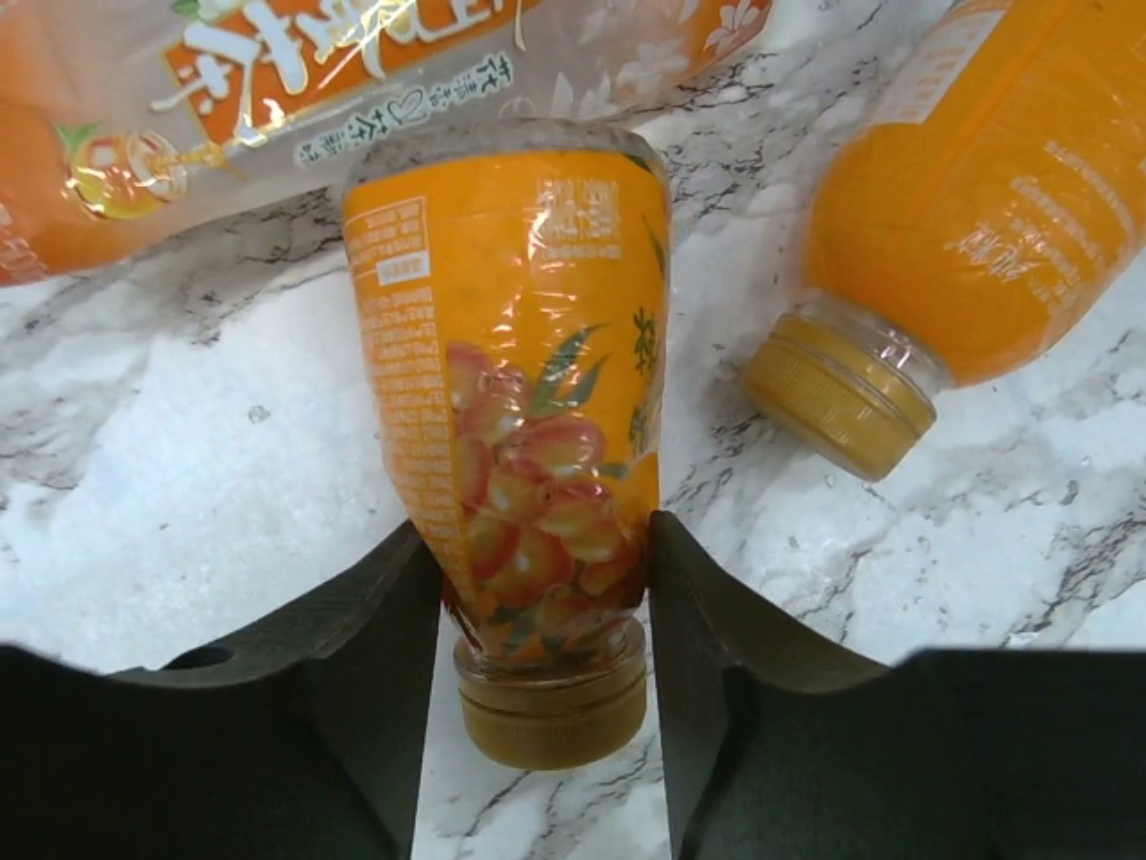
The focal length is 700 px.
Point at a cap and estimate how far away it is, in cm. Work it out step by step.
Pixel: (813, 380)
Endpoints: (763, 345), (910, 447)
Span in pixels = √((910 − 763)² + (447 − 345)²) = 179 px
Real span ≈ 3.8 cm
Distance = focal length × real span ÷ span in pixels = 700 × 3.8 ÷ 179 = 14.9 cm
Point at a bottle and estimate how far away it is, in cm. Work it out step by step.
Pixel: (980, 214)
Endpoints: (857, 138), (1089, 307)
Span in pixels = √((1089 − 857)² + (307 − 138)²) = 287 px
Real span ≈ 5.6 cm
Distance = focal length × real span ÷ span in pixels = 700 × 5.6 ÷ 287 = 13.7 cm
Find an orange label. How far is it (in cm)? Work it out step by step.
Pixel: (507, 273)
Endpoints: (506, 156), (506, 658)
Span in pixels = 658 − 156 = 502 px
Real span ≈ 8.5 cm
Distance = focal length × real span ÷ span in pixels = 700 × 8.5 ÷ 502 = 11.9 cm
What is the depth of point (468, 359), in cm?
11.3
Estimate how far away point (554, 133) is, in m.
0.110
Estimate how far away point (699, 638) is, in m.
0.084
